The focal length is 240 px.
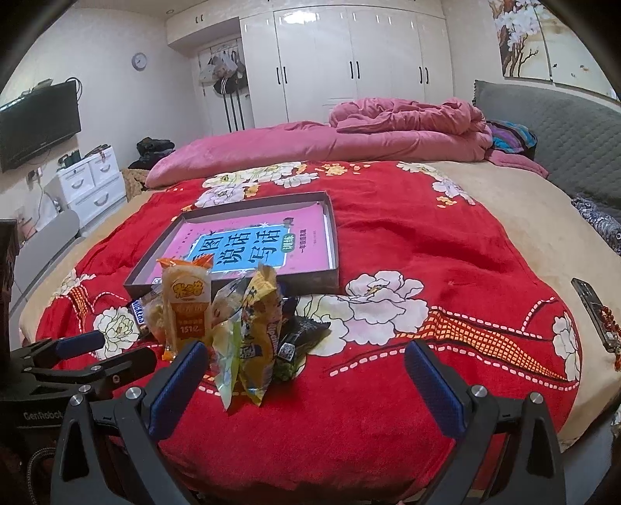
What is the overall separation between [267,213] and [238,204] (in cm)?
6.3

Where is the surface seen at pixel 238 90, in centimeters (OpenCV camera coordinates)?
(-95.9, -250.5, 248.5)

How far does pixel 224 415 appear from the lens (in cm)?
16.3

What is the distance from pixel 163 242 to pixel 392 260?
381 mm

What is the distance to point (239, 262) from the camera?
324mm

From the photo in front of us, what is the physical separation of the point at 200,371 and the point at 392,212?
0.359 metres

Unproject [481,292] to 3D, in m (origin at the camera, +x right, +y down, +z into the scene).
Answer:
(0.195, 0.023, 0.215)

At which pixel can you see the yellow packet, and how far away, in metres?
[260, 330], 0.158 metres

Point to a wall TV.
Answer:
(35, 124)

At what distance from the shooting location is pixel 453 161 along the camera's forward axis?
30.26 inches

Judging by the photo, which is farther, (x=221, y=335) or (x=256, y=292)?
(x=221, y=335)

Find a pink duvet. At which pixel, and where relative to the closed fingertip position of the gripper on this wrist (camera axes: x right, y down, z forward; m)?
(349,144), offset (0.136, -0.453, 0.562)

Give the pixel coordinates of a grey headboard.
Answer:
(563, 132)

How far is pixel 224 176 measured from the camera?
662mm

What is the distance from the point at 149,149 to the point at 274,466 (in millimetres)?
2581

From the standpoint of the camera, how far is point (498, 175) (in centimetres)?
64.2

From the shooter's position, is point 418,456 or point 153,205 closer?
point 418,456

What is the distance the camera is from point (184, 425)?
153 millimetres

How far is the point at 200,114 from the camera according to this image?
2672 mm

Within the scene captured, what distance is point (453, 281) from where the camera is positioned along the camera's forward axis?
233 millimetres

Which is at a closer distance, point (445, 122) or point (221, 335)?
point (221, 335)
